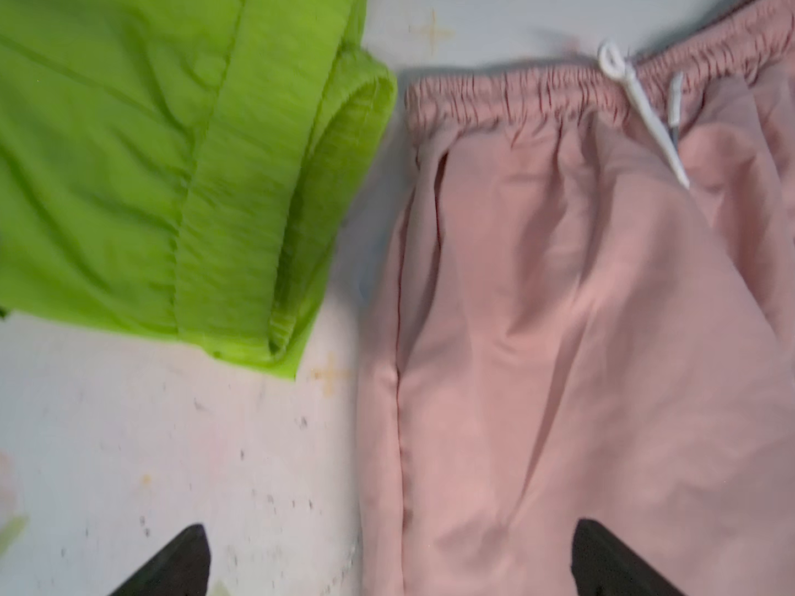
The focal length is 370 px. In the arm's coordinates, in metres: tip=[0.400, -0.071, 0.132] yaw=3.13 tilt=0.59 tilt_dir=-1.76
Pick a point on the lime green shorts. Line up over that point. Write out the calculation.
Lime green shorts: pixel (104, 134)
Going straight down, the gripper lands at: (363, 453)
Offset right in the image: about -0.119 m
Offset up in the image: about 0.139 m
Image right, in the arm's axes = (cos(yaw), sin(yaw)) = (cos(3.13), sin(3.13)) = (-1.000, 0.012)
Image up, in the arm's axes = (-sin(yaw), cos(yaw)) = (-0.012, -1.000)
Move = offset right * image right + offset up * image up = -0.119 * (-1.000, 0.012) + 0.139 * (-0.012, -1.000) = (0.117, -0.140) m
Target = tip + move = (0.400, -0.071) + (0.117, -0.140) = (0.517, -0.211) m
Length of the move = sqrt(0.117^2 + (-0.140)^2) = 0.182 m
Lined up before the move (within 0.02 m)? 0.182 >= 0.02, so no
